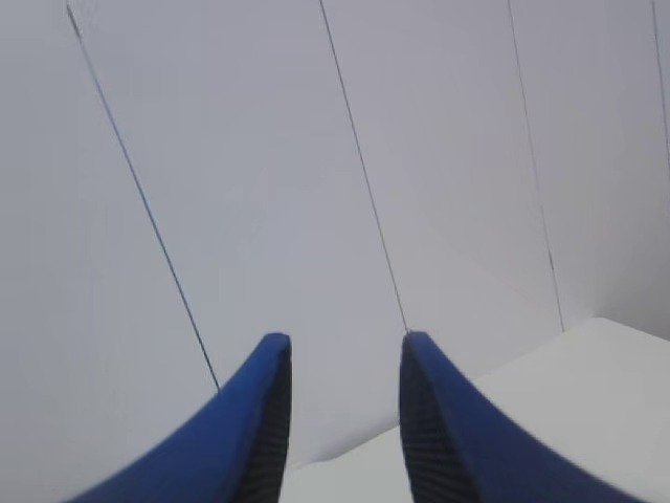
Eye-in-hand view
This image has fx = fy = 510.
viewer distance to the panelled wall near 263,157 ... 923 mm
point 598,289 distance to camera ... 1299 mm
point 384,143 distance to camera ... 1004 mm
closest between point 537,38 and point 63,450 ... point 63,450
